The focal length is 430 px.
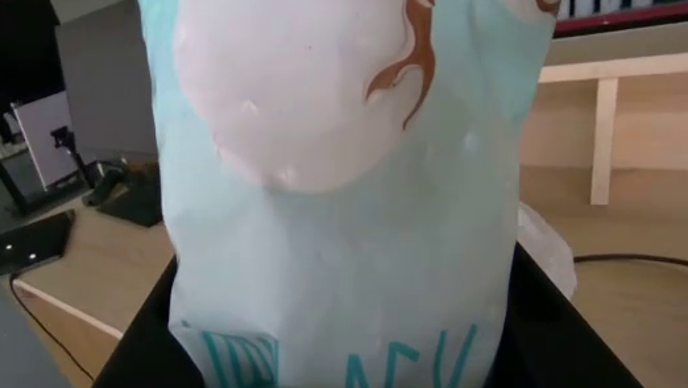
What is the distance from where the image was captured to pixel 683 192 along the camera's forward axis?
510mm

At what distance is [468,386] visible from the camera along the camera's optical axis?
0.245 feet

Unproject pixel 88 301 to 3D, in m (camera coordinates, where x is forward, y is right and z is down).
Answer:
(0.558, -0.349, 0.147)

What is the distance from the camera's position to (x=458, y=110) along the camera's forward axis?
0.066 m

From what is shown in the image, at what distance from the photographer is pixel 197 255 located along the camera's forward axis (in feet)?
0.225

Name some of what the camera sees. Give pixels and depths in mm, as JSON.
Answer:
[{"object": "soft pale-blue pack", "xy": [340, 170], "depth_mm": 62}]

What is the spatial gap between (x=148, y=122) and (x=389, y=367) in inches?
29.07

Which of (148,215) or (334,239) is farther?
(148,215)

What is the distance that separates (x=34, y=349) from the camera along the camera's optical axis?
182.0cm

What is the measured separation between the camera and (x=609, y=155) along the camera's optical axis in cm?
49.3

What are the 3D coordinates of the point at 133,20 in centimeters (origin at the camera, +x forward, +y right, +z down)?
(67.6, -33.8, -27.9)

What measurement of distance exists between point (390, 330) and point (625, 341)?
370 millimetres

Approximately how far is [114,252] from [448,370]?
722 millimetres

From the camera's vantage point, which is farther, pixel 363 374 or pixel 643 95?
pixel 643 95

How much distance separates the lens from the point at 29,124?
1071mm

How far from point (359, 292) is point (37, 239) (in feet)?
2.955

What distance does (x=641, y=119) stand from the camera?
54.1cm

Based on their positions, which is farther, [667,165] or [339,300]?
[667,165]
